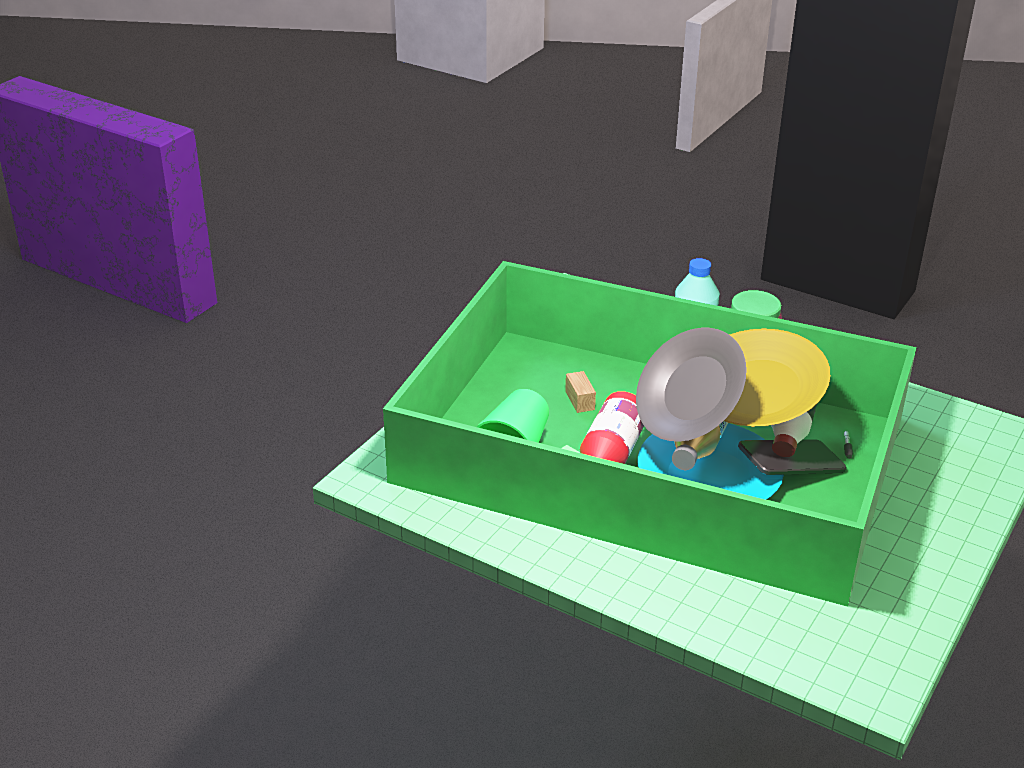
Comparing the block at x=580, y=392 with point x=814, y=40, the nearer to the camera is the block at x=580, y=392.
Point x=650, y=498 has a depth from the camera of 1.64 m.
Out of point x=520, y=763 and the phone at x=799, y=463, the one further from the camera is point x=520, y=763.
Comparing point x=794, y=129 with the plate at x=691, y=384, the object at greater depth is point x=794, y=129.
